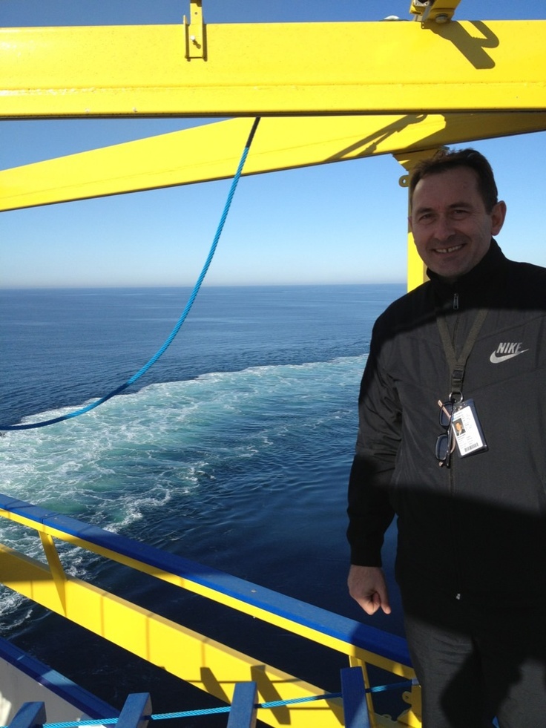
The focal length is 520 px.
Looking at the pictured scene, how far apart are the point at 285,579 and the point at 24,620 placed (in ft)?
11.5

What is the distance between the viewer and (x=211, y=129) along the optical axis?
105 inches

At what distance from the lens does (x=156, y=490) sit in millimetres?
10266

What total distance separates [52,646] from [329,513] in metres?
4.92

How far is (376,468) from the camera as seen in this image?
4.93 ft

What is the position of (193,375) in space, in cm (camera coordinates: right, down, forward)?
(-331, 47, 2169)

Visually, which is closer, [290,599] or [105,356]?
[290,599]

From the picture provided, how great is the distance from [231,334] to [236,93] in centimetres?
3375

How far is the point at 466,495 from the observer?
1236mm

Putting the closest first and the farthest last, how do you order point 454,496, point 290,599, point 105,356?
point 454,496
point 290,599
point 105,356

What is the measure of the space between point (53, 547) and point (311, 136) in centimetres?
244

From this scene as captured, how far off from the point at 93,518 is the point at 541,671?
898 centimetres

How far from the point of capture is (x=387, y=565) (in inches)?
285

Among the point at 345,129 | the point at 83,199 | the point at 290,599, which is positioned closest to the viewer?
the point at 290,599

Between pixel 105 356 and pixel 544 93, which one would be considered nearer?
pixel 544 93

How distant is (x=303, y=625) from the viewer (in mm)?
1785

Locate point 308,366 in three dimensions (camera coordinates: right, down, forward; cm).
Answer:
(156, 13, 2252)

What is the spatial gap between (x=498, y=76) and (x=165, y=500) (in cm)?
951

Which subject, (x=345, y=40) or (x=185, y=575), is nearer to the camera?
(x=345, y=40)

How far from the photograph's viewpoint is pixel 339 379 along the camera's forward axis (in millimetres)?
19531

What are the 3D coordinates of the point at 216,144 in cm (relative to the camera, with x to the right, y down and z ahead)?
(-29, -115, 272)

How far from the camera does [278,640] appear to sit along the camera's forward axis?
20.9 ft

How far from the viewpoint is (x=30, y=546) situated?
8148 mm
